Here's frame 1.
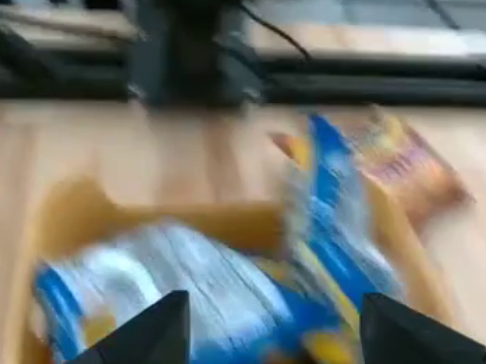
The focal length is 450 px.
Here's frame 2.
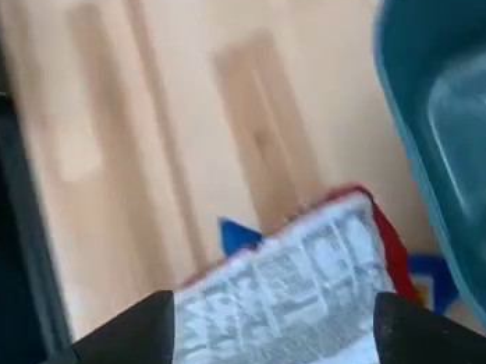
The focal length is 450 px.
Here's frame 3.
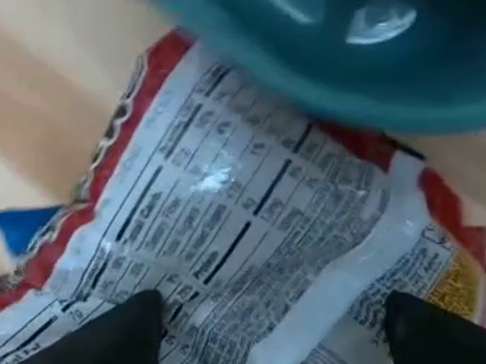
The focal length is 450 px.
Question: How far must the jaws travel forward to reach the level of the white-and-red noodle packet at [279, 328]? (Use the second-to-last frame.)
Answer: 0.064 meters

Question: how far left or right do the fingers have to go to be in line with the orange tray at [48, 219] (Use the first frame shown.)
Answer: left by 0.119 meters

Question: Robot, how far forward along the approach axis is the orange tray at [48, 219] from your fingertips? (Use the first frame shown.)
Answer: 0.153 meters

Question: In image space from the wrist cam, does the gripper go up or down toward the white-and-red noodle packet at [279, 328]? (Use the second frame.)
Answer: down

